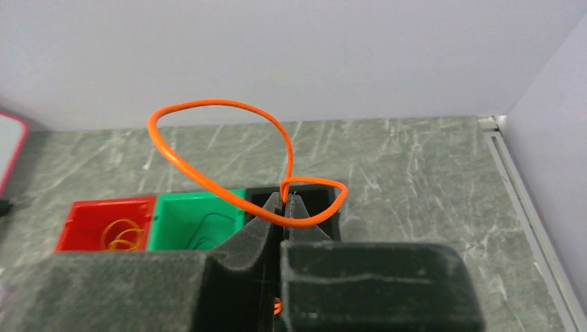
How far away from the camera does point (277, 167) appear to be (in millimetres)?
518

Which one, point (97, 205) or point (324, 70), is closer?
point (97, 205)

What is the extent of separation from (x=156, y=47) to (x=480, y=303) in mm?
572

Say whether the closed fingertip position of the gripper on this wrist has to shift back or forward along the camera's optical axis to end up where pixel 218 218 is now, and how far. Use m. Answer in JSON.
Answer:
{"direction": "forward", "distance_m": 0.298}

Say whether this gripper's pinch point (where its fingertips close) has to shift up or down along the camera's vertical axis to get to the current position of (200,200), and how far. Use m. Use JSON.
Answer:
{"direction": "down", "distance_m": 0.030}

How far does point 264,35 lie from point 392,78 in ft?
0.700

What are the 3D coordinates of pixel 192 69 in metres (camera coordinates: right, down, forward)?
(-0.168, -0.151, 0.475)

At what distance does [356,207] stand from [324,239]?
15.48 inches

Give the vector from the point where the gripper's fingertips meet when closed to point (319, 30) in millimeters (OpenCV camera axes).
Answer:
(34, -205, 268)

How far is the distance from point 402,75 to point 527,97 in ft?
0.730

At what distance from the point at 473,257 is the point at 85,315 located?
1.591 ft

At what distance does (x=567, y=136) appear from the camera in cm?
42.3

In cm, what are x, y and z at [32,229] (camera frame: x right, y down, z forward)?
(-43.2, 10.5, 48.1)

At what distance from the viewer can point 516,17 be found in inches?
15.60

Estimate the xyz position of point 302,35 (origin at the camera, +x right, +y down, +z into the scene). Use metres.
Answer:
(0.005, -0.182, 0.423)

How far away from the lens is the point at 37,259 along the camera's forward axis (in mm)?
453

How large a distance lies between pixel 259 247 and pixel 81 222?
442 mm

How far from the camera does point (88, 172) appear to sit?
53.5cm

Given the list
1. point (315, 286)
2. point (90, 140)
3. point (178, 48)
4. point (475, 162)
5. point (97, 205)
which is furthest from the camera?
point (90, 140)

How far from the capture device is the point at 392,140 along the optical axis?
53.5 centimetres

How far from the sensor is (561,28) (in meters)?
0.409

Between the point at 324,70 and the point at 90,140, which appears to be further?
the point at 90,140

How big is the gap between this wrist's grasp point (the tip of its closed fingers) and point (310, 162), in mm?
373

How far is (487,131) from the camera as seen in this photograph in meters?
0.545

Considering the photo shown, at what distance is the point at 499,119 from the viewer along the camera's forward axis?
55.6 cm

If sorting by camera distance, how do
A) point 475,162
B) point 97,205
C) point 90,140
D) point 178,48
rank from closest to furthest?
point 97,205 → point 178,48 → point 475,162 → point 90,140

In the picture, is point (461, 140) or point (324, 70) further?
point (461, 140)
